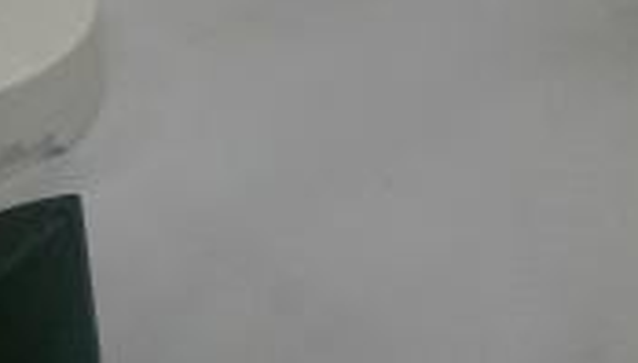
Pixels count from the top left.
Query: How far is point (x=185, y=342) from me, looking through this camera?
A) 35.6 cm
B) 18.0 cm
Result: B)
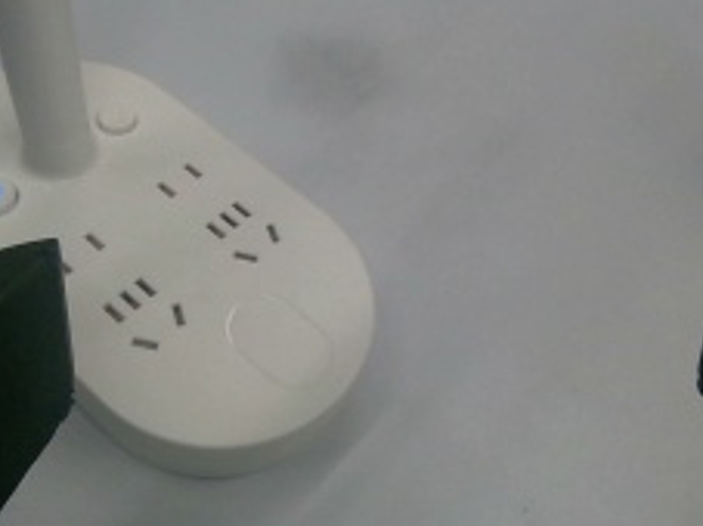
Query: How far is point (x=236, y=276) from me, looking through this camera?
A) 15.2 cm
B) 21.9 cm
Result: B)
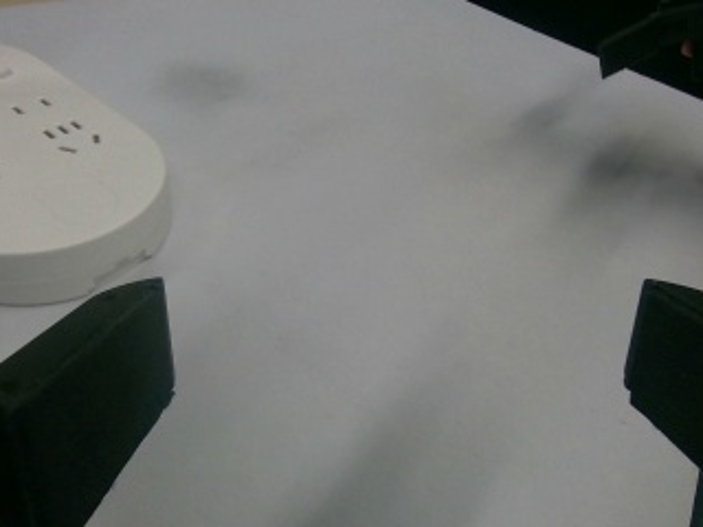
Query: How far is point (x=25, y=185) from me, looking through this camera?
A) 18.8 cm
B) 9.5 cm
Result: A)
